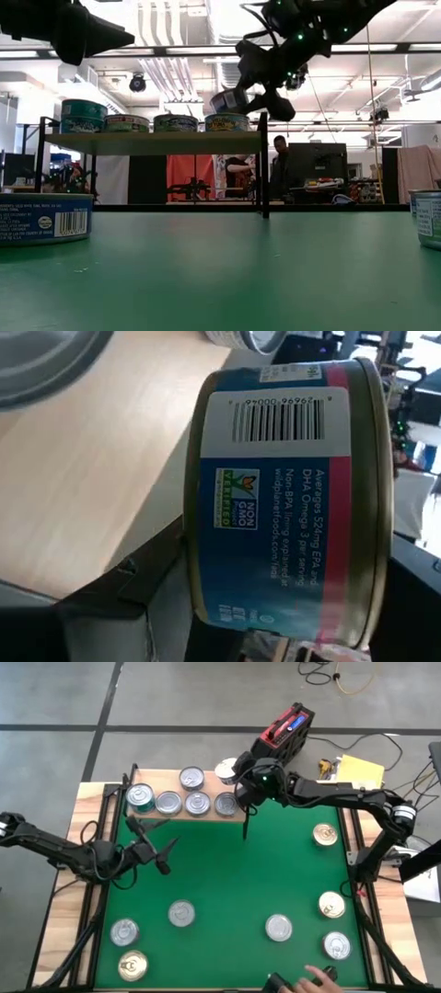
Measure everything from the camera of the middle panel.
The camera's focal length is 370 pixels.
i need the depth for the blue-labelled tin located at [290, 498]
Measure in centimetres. Somewhere near 7.6 centimetres.
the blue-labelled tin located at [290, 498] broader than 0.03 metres Yes.
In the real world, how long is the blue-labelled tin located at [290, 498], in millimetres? Approximately 66 millimetres.
